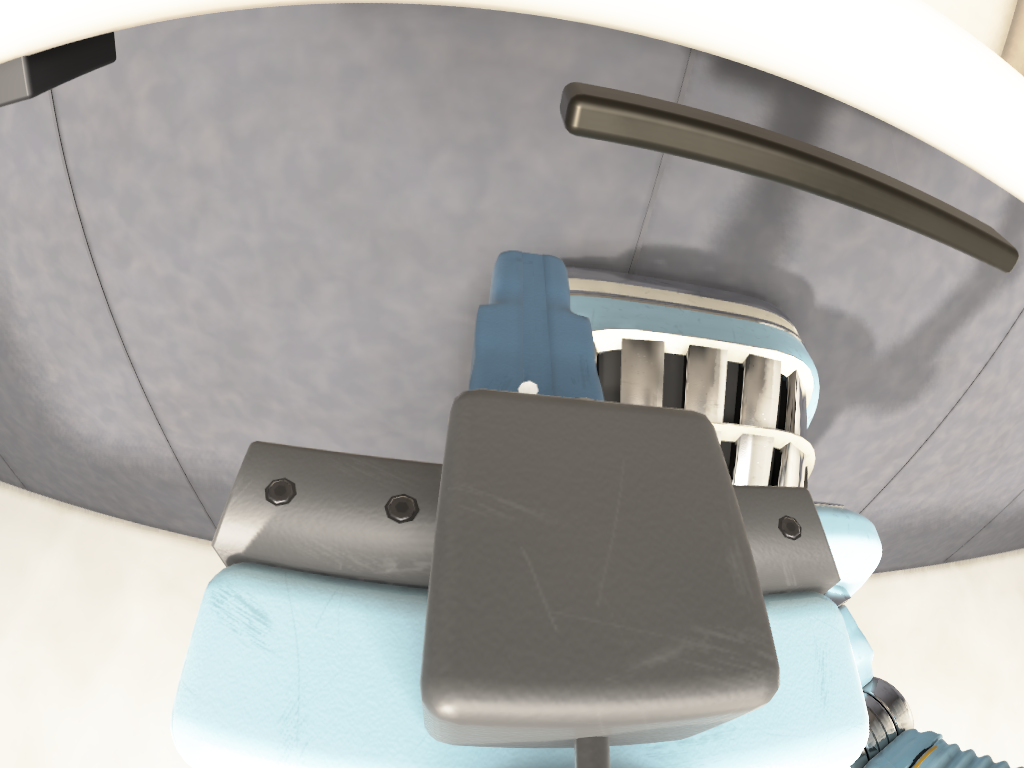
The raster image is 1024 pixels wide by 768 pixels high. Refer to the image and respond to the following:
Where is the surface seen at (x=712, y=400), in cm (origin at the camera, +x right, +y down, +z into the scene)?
(20.3, 1.7, 49.8)

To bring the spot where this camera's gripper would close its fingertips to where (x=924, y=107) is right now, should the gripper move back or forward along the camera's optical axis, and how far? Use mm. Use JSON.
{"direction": "back", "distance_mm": 62}

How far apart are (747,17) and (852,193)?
0.171m

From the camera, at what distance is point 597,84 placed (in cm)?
47.3

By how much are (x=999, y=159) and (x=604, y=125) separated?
0.155 meters

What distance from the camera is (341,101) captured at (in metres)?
0.483

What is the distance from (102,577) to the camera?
1025 millimetres

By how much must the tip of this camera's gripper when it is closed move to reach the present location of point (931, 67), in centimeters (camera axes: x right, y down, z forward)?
(10.5, -5.4, -7.1)

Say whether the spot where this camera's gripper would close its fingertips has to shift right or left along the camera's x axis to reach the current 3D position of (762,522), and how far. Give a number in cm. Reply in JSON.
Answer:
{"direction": "right", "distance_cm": 3.6}

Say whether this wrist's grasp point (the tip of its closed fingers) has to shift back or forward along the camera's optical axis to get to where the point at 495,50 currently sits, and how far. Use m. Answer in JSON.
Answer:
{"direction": "forward", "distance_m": 0.295}

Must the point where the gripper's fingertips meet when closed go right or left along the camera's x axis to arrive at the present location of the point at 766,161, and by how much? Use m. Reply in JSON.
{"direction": "right", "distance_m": 0.113}

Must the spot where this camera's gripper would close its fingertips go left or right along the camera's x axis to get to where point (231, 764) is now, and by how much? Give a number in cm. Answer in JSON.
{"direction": "left", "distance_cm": 3.5}

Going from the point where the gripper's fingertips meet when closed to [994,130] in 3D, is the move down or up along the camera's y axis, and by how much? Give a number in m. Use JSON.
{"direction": "up", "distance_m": 0.047}

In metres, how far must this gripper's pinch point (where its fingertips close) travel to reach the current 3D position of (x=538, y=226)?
0.467

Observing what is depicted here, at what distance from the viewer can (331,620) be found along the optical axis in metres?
0.055

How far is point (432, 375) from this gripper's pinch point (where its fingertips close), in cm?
61.9

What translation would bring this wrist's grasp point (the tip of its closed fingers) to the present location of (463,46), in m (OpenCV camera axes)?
(-0.053, -0.314, 0.291)

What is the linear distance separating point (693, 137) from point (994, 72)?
0.133m

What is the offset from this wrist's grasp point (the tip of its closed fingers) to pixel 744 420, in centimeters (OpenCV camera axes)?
(23.8, 6.6, 34.5)

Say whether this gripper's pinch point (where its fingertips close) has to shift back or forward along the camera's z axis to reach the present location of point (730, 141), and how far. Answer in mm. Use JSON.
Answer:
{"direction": "forward", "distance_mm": 43}
